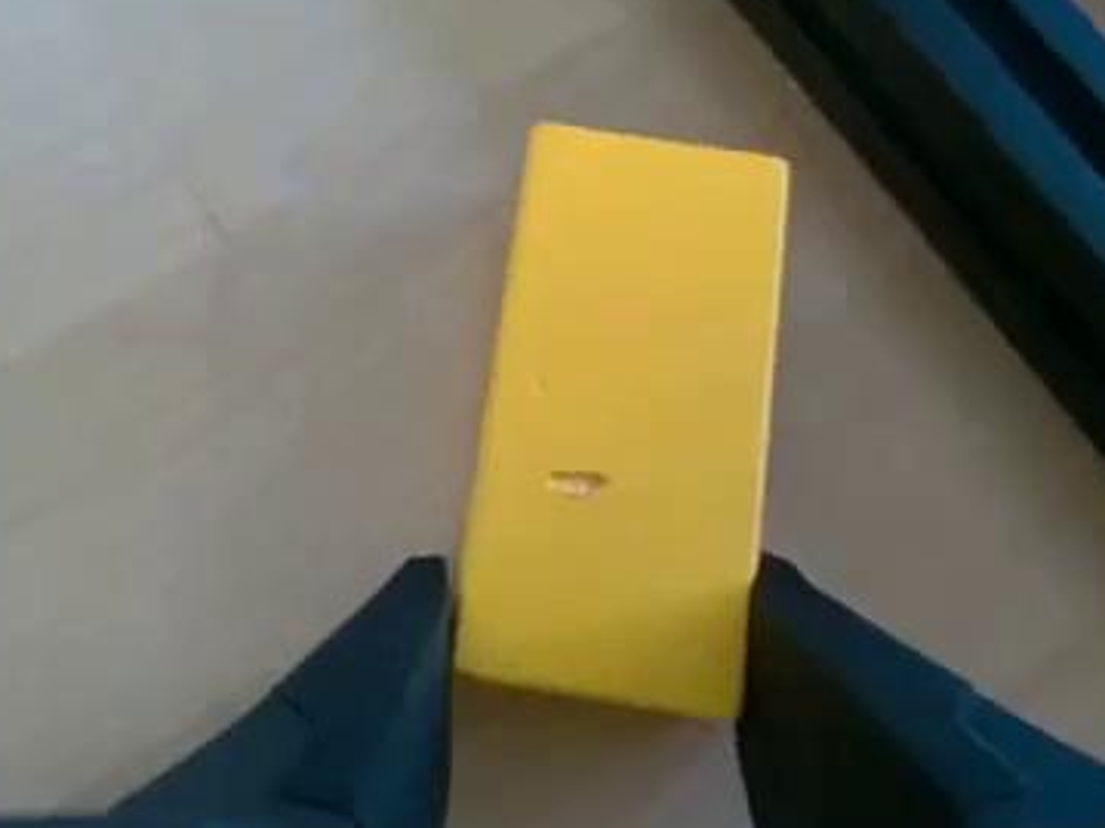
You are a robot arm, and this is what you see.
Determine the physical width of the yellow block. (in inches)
1.1 in
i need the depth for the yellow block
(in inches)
3.9 in
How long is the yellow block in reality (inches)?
2.3 in
